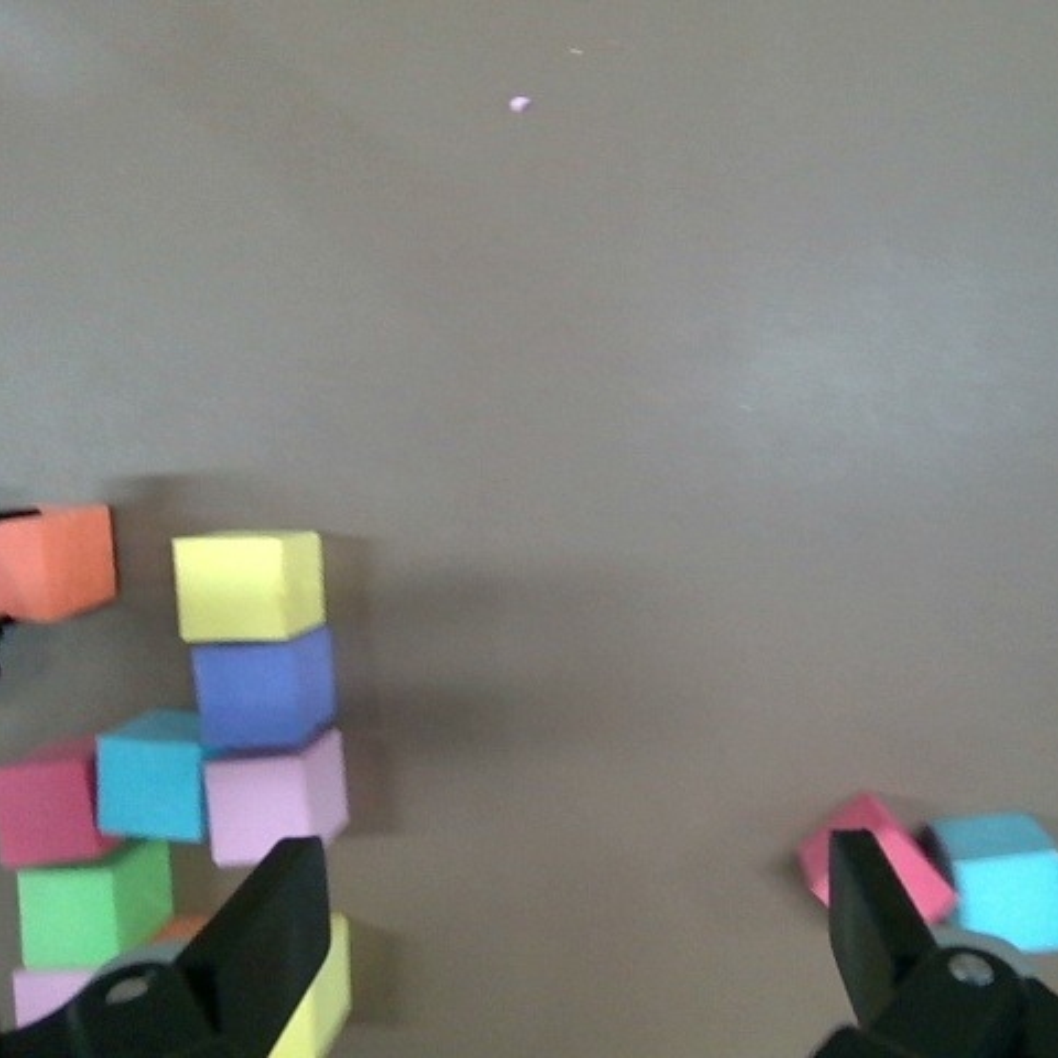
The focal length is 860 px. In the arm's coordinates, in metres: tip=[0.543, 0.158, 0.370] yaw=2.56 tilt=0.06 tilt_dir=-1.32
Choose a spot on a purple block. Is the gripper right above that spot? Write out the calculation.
Purple block: pixel (263, 693)
Going straight down, the gripper lands at: (643, 583)
Offset right in the picture: about -0.217 m
Offset up in the picture: about -0.053 m
Picture right, in the arm's axes = (cos(yaw), sin(yaw)) = (cos(2.56), sin(2.56)) = (-0.836, 0.549)
Picture up, in the arm's axes = (-sin(yaw), cos(yaw)) = (-0.549, -0.836)
Move = offset right * picture right + offset up * picture up = -0.217 * (-0.836, 0.549) + (-0.053) * (-0.549, -0.836) = (0.211, -0.075) m
Goal = tip + move = (0.543, 0.158) + (0.211, -0.075) = (0.754, 0.083) m
Distance to move = sqrt(0.211^2 + (-0.075)^2) = 0.224 m
Lined up (within 0.02 m)? 0.224 >= 0.02, so no
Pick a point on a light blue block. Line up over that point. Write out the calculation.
Light blue block: pixel (1001, 860)
Going straight down, the gripper lands at: (643, 583)
Offset right in the picture: about 0.206 m
Offset up in the picture: about -0.158 m
Picture right, in the arm's axes = (cos(yaw), sin(yaw)) = (cos(2.56), sin(2.56)) = (-0.836, 0.549)
Picture up, in the arm's axes = (-sin(yaw), cos(yaw)) = (-0.549, -0.836)
Move = offset right * picture right + offset up * picture up = 0.206 * (-0.836, 0.549) + (-0.158) * (-0.549, -0.836) = (-0.085, 0.245) m
Goal = tip + move = (0.543, 0.158) + (-0.085, 0.245) = (0.458, 0.403) m
Distance to move = sqrt((-0.085)^2 + 0.245^2) = 0.259 m
Lined up before moving (within 0.02 m)? 0.259 >= 0.02, so no
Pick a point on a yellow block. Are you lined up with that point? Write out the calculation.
Yellow block: pixel (247, 585)
Going straight down, the gripper lands at: (643, 583)
Offset right in the picture: about -0.221 m
Offset up in the picture: about 0.010 m
Picture right, in the arm's axes = (cos(yaw), sin(yaw)) = (cos(2.56), sin(2.56)) = (-0.836, 0.549)
Picture up, in the arm's axes = (-sin(yaw), cos(yaw)) = (-0.549, -0.836)
Move = offset right * picture right + offset up * picture up = -0.221 * (-0.836, 0.549) + 0.010 * (-0.549, -0.836) = (0.179, -0.130) m
Goal = tip + move = (0.543, 0.158) + (0.179, -0.130) = (0.722, 0.028) m
Distance to move = sqrt(0.179^2 + (-0.130)^2) = 0.221 m
Lined up (within 0.02 m)? 0.221 >= 0.02, so no
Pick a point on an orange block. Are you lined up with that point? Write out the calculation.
Orange block: pixel (38, 567)
Going straight down, the gripper lands at: (643, 583)
Offset right in the picture: about -0.335 m
Offset up in the picture: about 0.023 m
Picture right, in the arm's axes = (cos(yaw), sin(yaw)) = (cos(2.56), sin(2.56)) = (-0.836, 0.549)
Picture up, in the arm's axes = (-sin(yaw), cos(yaw)) = (-0.549, -0.836)
Move = offset right * picture right + offset up * picture up = -0.335 * (-0.836, 0.549) + 0.023 * (-0.549, -0.836) = (0.267, -0.203) m
Goal = tip + move = (0.543, 0.158) + (0.267, -0.203) = (0.810, -0.045) m
Distance to move = sqrt(0.267^2 + (-0.203)^2) = 0.335 m
Lined up (within 0.02 m)? 0.335 >= 0.02, so no
